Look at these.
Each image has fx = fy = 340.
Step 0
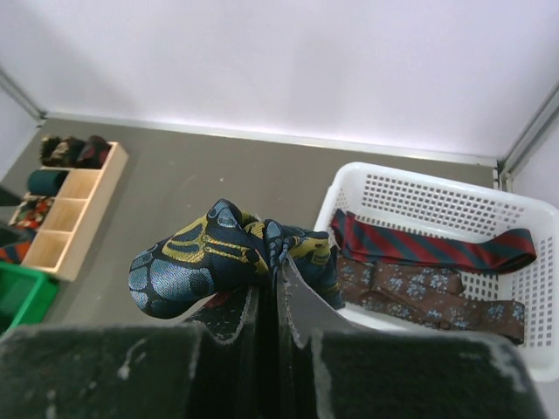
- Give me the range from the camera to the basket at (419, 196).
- 590 mm
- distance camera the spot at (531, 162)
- 609 mm
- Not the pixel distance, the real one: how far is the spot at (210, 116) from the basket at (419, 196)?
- 502 mm
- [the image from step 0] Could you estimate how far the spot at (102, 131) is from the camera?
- 878 mm
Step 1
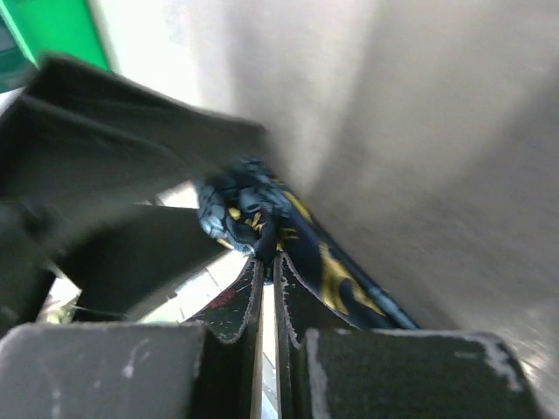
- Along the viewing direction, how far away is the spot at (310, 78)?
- 100 mm
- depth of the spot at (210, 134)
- 121 mm
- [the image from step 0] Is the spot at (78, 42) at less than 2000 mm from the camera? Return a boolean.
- True
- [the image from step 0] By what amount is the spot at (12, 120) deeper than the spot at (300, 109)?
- 189 mm
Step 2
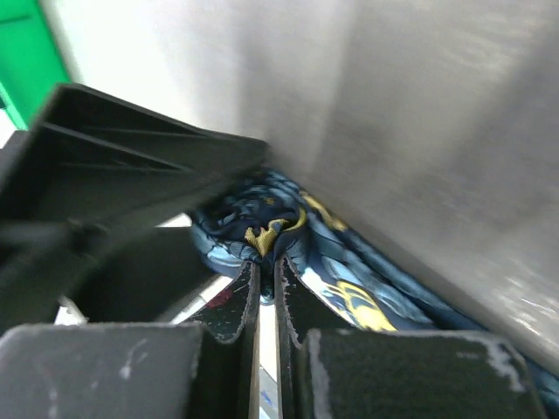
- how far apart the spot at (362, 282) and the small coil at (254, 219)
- 49 mm
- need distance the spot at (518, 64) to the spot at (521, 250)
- 45 mm
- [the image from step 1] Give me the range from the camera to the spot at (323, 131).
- 106 mm
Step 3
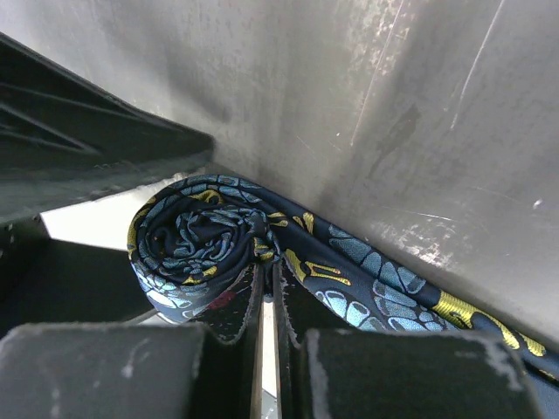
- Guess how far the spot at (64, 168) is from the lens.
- 86 mm
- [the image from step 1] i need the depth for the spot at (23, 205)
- 92 mm
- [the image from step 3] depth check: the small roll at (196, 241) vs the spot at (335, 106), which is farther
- The small roll at (196, 241)
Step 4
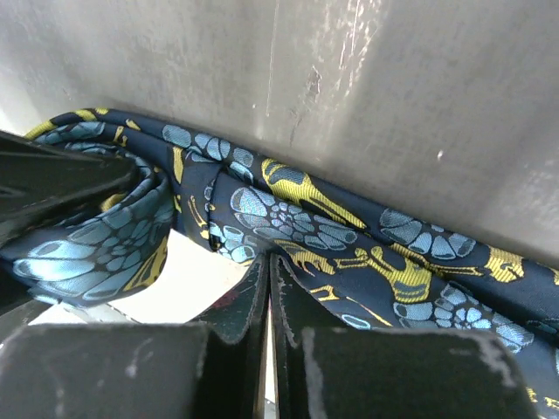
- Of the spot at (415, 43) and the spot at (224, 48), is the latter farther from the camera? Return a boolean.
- True
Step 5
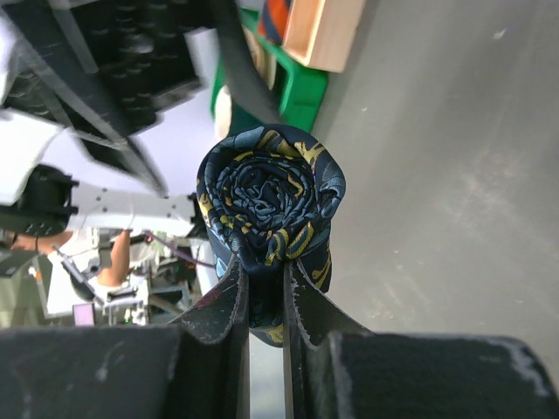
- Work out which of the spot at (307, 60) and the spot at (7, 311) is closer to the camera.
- The spot at (307, 60)
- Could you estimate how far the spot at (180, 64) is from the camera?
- 252 mm
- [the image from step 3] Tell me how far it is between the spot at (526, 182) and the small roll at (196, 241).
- 101 mm
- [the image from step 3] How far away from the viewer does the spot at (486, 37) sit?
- 68 mm
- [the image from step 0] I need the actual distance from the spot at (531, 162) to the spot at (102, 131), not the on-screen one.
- 957 mm
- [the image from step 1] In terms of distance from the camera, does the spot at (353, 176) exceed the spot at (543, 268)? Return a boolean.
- True
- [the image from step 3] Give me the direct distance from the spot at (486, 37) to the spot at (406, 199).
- 47 mm
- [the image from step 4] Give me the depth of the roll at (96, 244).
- 115 mm
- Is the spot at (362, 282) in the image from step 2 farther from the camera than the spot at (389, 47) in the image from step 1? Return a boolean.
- True
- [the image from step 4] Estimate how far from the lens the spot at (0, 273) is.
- 112 mm
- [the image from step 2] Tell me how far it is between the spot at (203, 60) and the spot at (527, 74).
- 124 mm
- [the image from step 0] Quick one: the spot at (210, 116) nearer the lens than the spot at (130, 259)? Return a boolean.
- False
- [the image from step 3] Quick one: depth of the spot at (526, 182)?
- 82 mm
